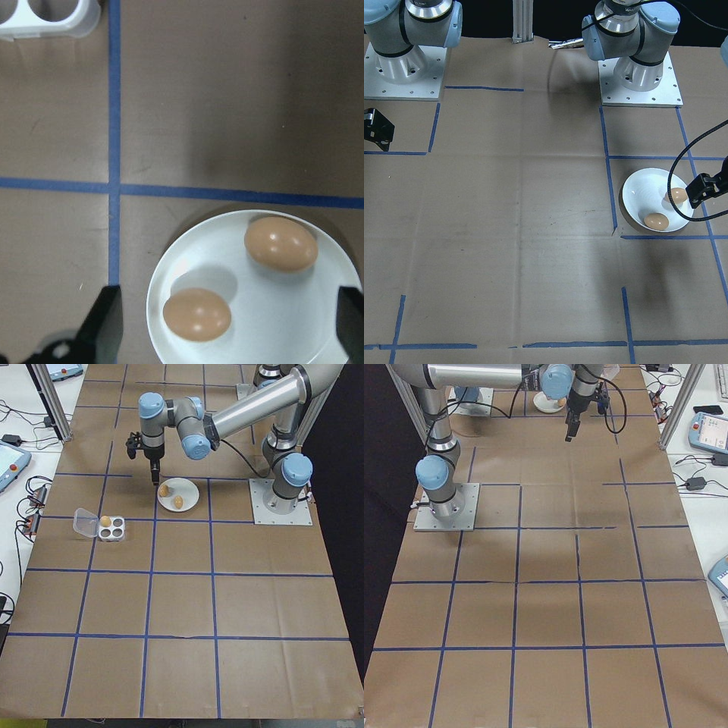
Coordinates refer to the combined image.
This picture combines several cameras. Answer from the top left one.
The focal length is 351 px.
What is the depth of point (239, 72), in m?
0.277
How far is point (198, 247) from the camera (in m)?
0.299
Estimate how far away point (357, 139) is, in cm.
28.1
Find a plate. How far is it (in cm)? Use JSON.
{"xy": [273, 322], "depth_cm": 31.0}
